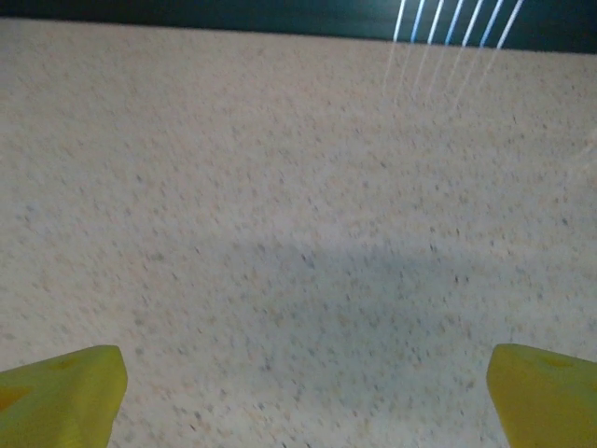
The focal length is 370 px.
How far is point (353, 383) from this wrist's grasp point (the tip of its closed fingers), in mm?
121

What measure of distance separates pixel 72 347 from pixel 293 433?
134 mm

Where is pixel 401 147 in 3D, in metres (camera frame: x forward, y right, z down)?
(0.301, 0.084, -0.066)

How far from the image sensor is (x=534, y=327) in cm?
21.8

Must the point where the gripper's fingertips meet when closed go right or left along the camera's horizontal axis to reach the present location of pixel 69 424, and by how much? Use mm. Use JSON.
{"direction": "left", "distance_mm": 49}

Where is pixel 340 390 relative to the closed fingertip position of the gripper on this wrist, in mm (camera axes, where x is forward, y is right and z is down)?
(104, 21, 54)

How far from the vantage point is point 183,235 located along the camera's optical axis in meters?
0.25

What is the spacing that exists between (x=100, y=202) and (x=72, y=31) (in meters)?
0.26

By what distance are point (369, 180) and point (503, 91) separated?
182mm

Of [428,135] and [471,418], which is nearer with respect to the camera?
[471,418]

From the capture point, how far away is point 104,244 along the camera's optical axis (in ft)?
0.81

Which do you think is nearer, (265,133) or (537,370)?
(537,370)

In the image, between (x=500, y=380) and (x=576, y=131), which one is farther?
(x=576, y=131)

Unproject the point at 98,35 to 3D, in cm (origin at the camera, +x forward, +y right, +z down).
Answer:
(39.1, -21.8, -20.7)

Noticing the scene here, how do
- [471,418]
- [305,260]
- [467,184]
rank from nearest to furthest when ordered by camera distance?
[471,418]
[305,260]
[467,184]

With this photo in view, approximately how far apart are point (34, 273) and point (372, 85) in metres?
0.31

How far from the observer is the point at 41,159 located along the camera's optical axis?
28.9 centimetres

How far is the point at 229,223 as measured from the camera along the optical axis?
25.7 cm

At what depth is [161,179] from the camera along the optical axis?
279 mm

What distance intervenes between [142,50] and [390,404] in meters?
0.39

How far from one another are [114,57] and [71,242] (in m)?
0.22

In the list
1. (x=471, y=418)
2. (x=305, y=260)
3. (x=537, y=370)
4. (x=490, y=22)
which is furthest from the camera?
(x=490, y=22)

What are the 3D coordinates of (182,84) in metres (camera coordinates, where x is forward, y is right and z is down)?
(0.345, -0.112, -0.136)

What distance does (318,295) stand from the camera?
22.8 cm

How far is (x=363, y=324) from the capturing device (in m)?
0.22

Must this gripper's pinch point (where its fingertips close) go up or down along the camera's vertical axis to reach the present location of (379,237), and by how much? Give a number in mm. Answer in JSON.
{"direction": "up", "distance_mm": 28}

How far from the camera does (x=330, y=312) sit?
22.2 cm
